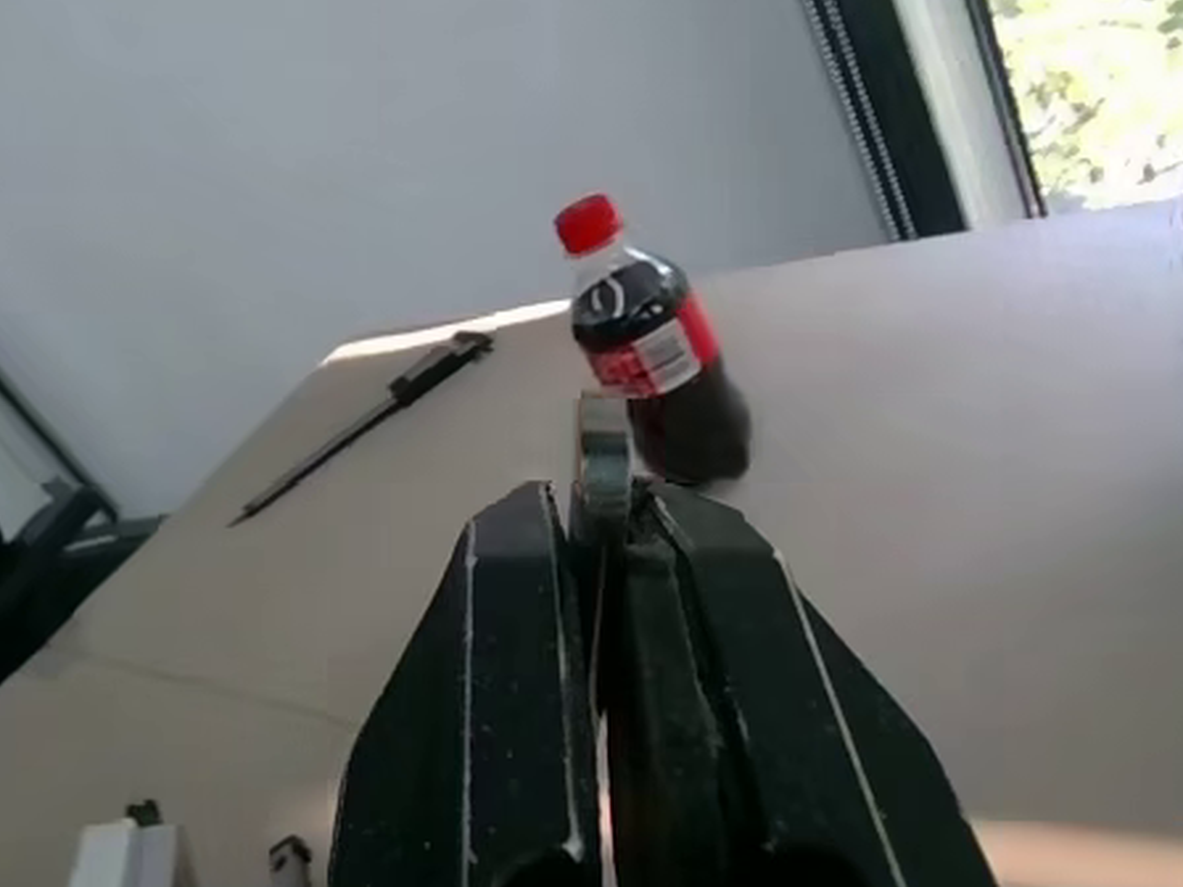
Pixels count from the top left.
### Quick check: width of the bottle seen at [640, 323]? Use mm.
Roughly 55 mm.

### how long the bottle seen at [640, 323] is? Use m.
around 0.14 m

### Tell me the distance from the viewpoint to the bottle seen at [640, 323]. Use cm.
Somewhere near 45 cm.

